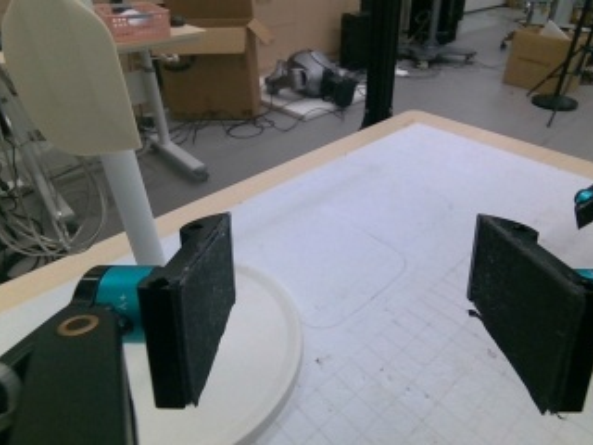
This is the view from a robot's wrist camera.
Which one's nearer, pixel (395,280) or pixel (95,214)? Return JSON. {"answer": "pixel (395,280)"}
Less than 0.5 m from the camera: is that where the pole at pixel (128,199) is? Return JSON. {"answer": true}
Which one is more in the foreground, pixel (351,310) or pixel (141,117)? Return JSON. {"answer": "pixel (351,310)"}
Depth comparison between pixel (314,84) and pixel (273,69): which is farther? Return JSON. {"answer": "pixel (273,69)"}
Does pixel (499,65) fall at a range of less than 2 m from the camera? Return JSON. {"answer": false}
